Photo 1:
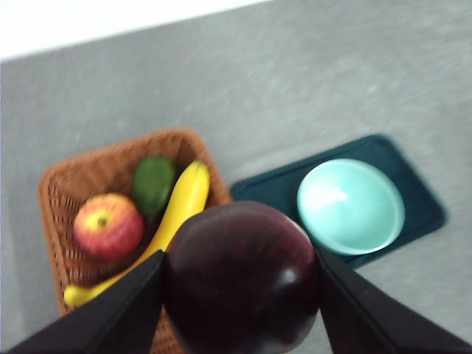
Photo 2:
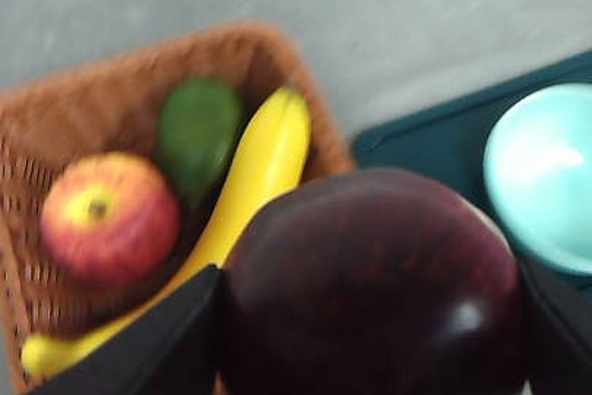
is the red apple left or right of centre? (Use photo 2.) Left.
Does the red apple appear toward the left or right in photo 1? Left.
